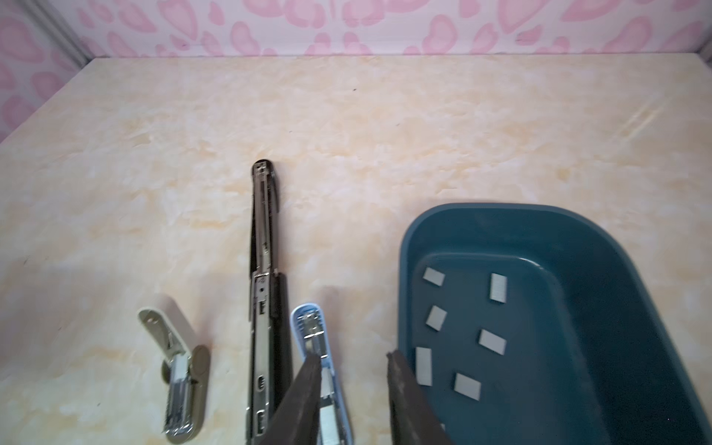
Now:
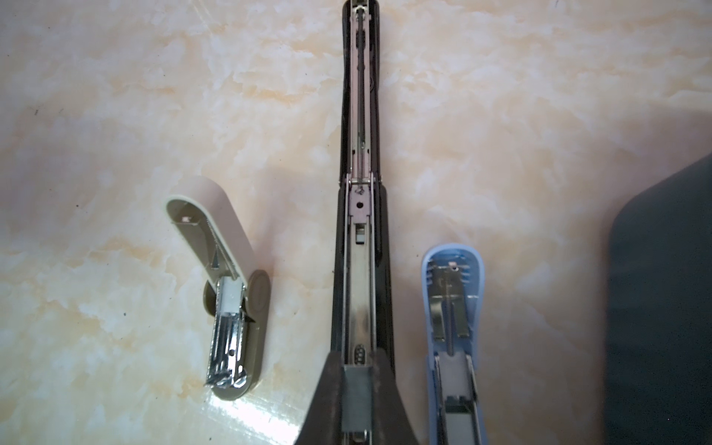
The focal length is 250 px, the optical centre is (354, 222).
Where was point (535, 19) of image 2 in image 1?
[368, 157]
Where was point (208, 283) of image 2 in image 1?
[164, 361]
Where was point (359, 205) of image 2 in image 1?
[261, 289]
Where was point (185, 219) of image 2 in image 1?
[149, 320]
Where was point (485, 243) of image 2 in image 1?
[345, 297]
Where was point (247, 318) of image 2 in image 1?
[192, 381]
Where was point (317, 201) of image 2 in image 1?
[241, 291]
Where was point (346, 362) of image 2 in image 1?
[254, 389]
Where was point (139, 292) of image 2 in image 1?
[110, 384]
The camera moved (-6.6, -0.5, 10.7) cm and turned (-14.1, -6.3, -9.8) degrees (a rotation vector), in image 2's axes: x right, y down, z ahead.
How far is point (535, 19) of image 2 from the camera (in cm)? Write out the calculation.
In image 1: (368, 157)
Lens distortion: small, but non-square pixels can throw off triangulation
Depth ≈ 19.4 cm
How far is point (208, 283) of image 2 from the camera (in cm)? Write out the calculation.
In image 1: (164, 361)
Lens distortion: small, but non-square pixels can throw off triangulation
Depth ≈ 13.8 cm
